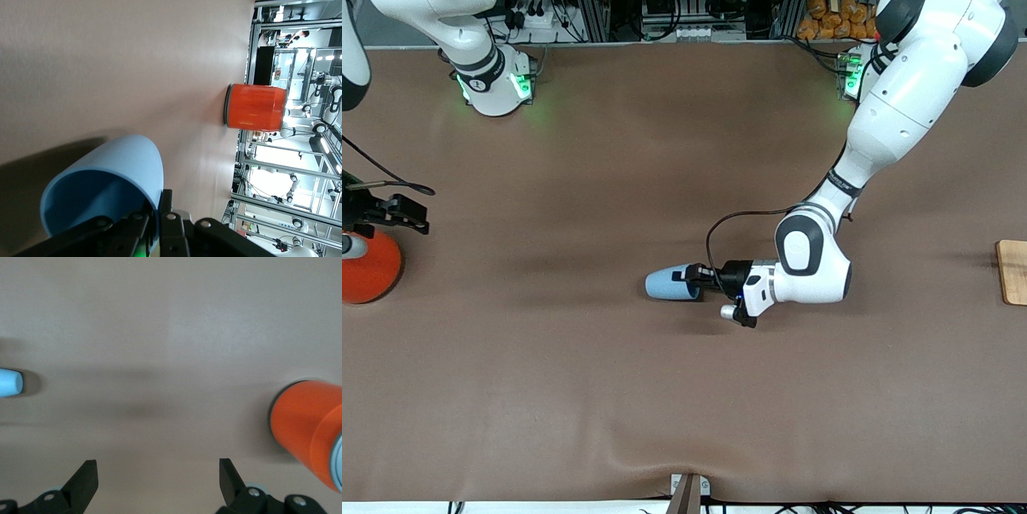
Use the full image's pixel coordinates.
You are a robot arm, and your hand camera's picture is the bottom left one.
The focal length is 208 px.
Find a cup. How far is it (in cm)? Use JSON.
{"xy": [11, 383], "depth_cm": 47.7}
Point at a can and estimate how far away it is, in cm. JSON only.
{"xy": [310, 428], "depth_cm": 35.1}
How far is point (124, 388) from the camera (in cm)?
51.2
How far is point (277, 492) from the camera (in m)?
0.539
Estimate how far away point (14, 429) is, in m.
0.546
